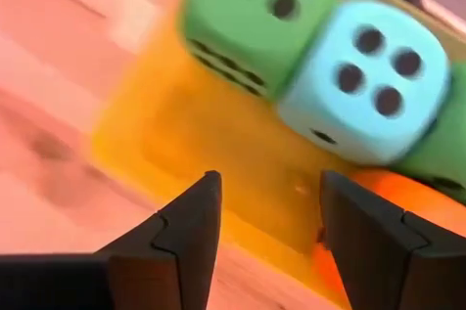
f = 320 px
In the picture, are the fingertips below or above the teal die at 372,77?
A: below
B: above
A
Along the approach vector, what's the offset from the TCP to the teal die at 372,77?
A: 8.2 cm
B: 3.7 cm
A
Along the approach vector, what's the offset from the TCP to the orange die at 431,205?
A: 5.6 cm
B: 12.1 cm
A
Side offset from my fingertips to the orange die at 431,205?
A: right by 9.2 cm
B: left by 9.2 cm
A
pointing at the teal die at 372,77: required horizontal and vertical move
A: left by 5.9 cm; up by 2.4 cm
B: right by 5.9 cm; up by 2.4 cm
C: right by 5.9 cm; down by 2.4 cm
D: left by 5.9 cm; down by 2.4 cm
B
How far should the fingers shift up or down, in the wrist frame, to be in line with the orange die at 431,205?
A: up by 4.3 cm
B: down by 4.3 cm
B
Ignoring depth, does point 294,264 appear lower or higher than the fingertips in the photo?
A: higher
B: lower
B
